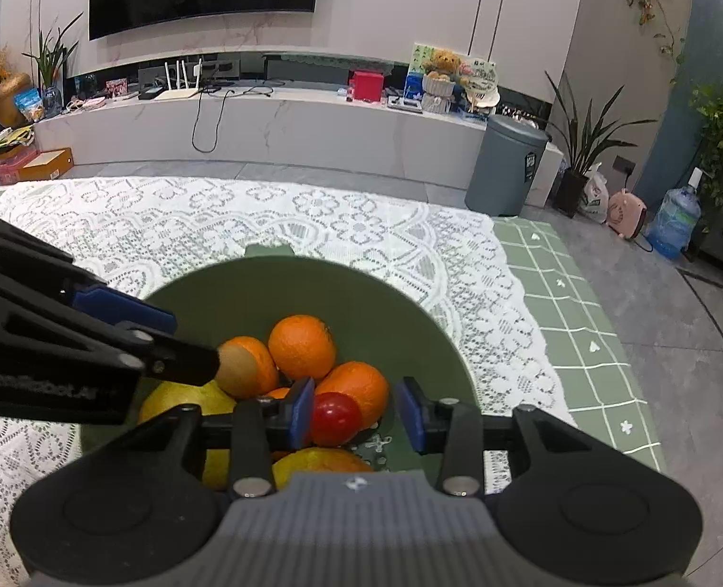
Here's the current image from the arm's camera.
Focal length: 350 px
Depth-wise, how much farther is the green bowl seen at column 411, row 313 than the small red fruit seen at column 336, row 417? Reply in plain English.
=> 0.04 metres behind.
Now find how far point column 470, row 125 is from the green bowl seen at column 411, row 313. Reply in plain English.
=> Around 1.40 metres.
Please give distance of point column 588, row 109 from the small red fruit seen at column 336, row 417. Reply in plain English.
=> Straight line: 1.92 metres.
Relative to the camera, is point column 556, row 430 farther off than point column 505, row 291? Answer yes or no.
=> No.
depth from camera for point column 470, row 125
Reply in plain English.
=> I'd say 1.33 metres.
